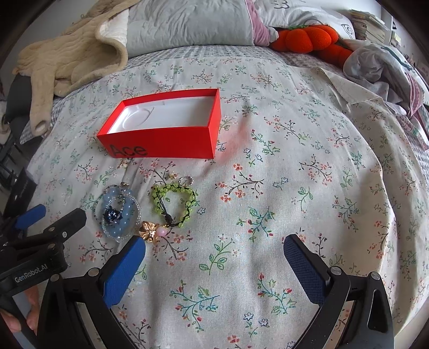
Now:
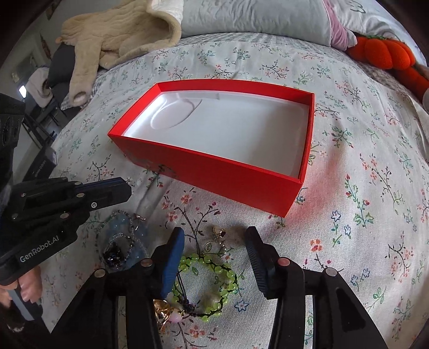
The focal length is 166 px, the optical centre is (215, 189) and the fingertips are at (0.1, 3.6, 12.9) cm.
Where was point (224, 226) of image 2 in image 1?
[179, 170]
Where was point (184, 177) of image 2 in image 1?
[150, 151]
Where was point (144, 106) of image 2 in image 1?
[117, 116]
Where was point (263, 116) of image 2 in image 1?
[191, 108]
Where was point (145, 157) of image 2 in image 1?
[125, 144]
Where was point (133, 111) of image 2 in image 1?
[110, 120]
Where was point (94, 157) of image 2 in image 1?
[78, 162]
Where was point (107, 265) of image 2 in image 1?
[107, 223]
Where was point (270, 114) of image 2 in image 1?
[195, 106]
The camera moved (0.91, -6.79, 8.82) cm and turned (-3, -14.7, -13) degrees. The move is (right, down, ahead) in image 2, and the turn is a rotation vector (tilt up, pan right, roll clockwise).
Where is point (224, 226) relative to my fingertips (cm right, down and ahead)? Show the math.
Match in image 1: (179, 170)
Lens distortion: small
With the camera's turn undone = (179, 170) rotated by (3, 14.7, 13) degrees = (228, 159)
Disparity in y = 159 - 226 = -67 px
Pixels from centre = 159 - 189 = -30 px
Depth = (focal length * move down - pixels from centre * move ahead) / disparity = (166 * (-6.79) - (-30) * 8.82) / (-67) = (-1127.14 - (-264.6)) / (-67) = -862.54 / (-67) = 12.9 cm
Right of the camera = (x - centre x) * depth / focal length = (224 - 215) * 12.9 / 166 = 0.7 cm
Down from the camera = (y - centre y) * depth / focal length = (226 - 189) * 12.9 / 166 = 2.9 cm
From the fingertips = (right, down, depth) - fingertips = (0.7, 2.9, 12.9) - (0.1, 3.6, 12.9) = (0.6, -0.7, 0.0) cm
Between the fingers? yes
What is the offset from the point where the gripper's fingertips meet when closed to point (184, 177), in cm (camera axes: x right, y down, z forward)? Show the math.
Match in image 1: (150, 151)
Lens distortion: too large to triangulate
Depth by eye: about 14.2 cm
Right of the camera = (x - centre x) * depth / focal length = (184 - 215) * 14.2 / 166 = -2.7 cm
Down from the camera = (y - centre y) * depth / focal length = (177 - 189) * 14.2 / 166 = -1.0 cm
From the fingertips = (right, down, depth) - fingertips = (-2.7, -1.0, 14.2) - (0.1, 3.6, 12.9) = (-2.8, -4.6, 1.3) cm
Between the fingers? no
